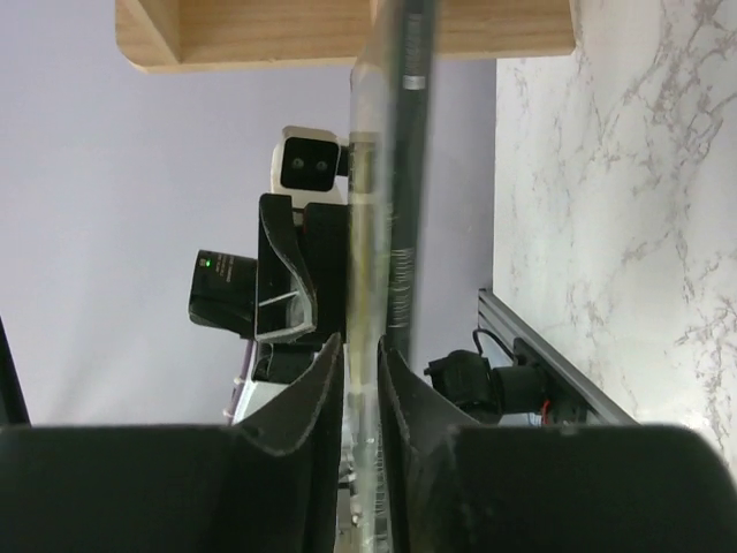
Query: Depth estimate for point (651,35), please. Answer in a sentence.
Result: Point (651,35) has a depth from the camera of 36 centimetres.
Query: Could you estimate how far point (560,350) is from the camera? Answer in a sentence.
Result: Point (560,350) sits 56 centimetres from the camera.
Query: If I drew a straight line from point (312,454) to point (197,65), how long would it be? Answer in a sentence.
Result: The 3D distance between point (312,454) and point (197,65) comes to 49 centimetres.
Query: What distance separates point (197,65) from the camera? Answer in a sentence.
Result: Point (197,65) has a depth from the camera of 46 centimetres.
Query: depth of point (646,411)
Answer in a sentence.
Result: The z-distance from the camera to point (646,411) is 39 centimetres.
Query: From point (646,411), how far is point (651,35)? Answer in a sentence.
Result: From point (646,411) to point (651,35) it is 32 centimetres.
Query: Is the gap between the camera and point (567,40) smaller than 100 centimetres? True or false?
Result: true
